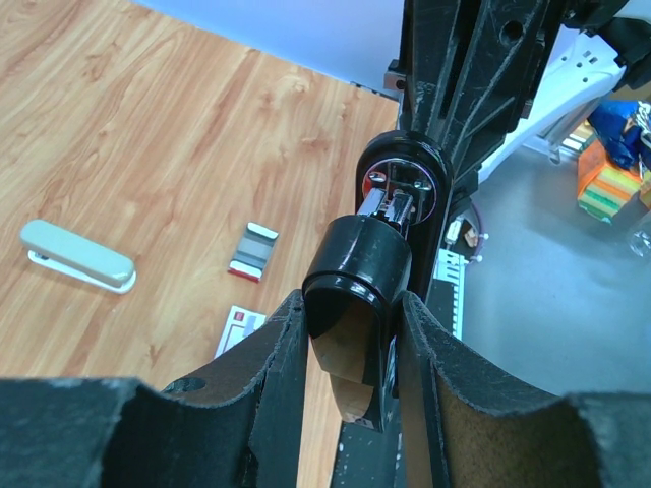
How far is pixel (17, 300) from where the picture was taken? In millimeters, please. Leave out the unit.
449
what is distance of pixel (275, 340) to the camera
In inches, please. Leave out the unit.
3.8
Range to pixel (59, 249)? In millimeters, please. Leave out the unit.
436
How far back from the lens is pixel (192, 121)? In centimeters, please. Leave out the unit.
61.6
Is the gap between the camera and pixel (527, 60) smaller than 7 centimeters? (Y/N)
N
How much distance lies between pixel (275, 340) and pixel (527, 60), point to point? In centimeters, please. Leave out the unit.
15.1
